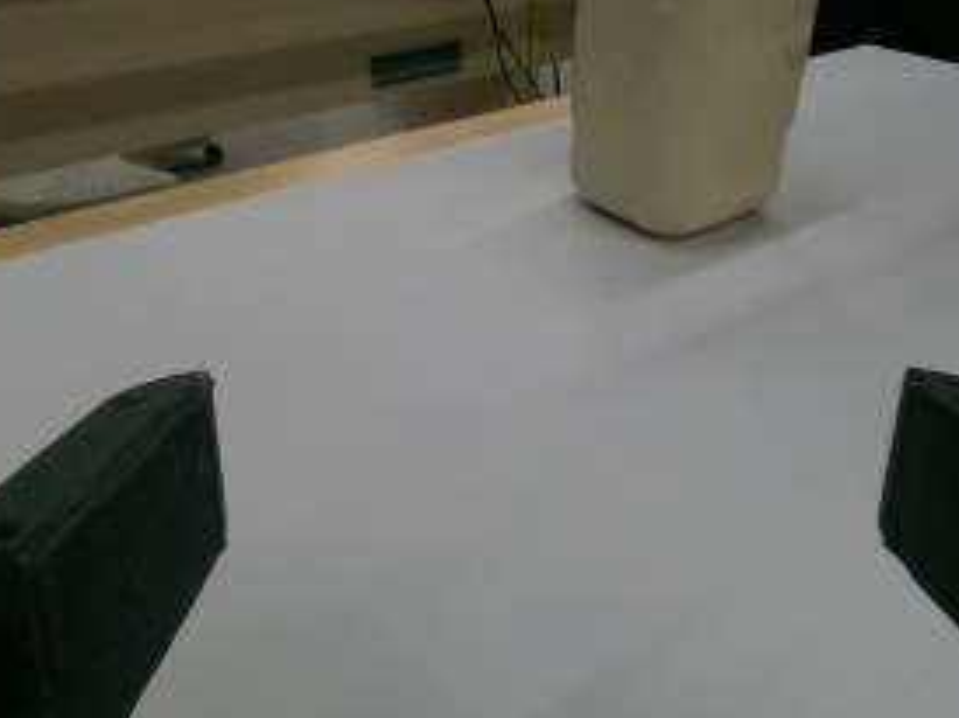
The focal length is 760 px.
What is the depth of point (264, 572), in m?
0.20
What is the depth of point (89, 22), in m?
1.20
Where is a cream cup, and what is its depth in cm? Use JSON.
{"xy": [691, 85], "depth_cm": 29.9}
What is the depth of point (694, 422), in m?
0.24
